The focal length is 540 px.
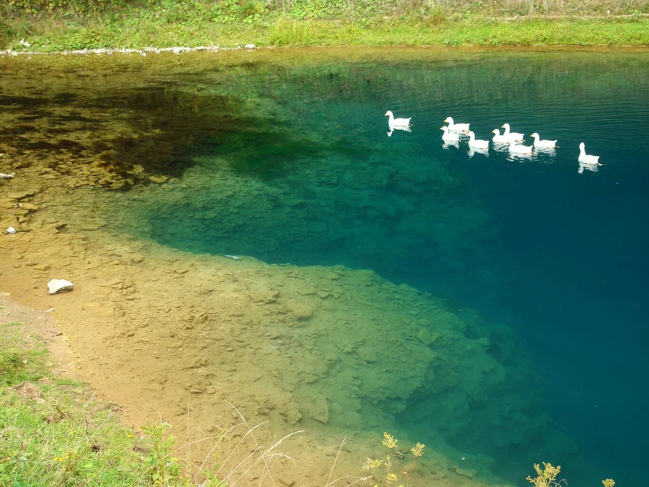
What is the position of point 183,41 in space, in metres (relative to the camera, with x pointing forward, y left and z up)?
(34.37, 8.79, 12.65)

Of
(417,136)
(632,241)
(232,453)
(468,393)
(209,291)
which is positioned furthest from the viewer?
(417,136)

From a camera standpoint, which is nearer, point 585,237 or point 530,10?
point 585,237

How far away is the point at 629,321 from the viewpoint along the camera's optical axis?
819cm

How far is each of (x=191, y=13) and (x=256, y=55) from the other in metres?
8.99

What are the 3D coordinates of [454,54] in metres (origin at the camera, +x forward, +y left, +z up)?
(27.41, -6.61, 9.60)

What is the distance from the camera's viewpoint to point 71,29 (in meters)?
35.3

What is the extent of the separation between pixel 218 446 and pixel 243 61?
1060 inches

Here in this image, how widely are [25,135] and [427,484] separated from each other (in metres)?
16.1

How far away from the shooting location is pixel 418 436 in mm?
6183

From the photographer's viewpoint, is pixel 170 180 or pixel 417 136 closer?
pixel 170 180

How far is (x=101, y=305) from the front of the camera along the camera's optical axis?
7.87m

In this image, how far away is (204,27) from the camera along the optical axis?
35559 millimetres

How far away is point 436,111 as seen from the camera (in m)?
18.3

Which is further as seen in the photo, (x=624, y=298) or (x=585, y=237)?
(x=585, y=237)

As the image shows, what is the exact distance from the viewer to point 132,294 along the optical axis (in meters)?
8.18

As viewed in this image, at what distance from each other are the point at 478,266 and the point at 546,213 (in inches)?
108

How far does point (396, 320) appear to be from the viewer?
8.12 metres

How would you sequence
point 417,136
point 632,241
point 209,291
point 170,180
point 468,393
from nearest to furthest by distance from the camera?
point 468,393
point 209,291
point 632,241
point 170,180
point 417,136

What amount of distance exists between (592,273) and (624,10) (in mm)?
26833

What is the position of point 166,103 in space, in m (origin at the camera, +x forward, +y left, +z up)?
(20.93, 6.02, 5.33)

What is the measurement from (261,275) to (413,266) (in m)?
2.80

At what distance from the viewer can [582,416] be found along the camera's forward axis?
6.61 meters
